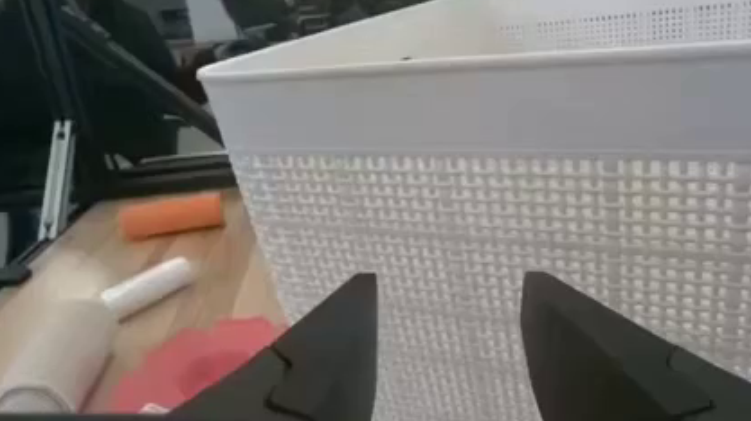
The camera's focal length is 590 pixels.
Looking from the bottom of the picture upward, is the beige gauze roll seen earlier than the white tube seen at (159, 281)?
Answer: yes
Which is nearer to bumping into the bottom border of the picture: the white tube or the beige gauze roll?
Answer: the beige gauze roll
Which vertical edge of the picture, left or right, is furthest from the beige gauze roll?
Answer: right
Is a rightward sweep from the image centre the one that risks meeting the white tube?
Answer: no
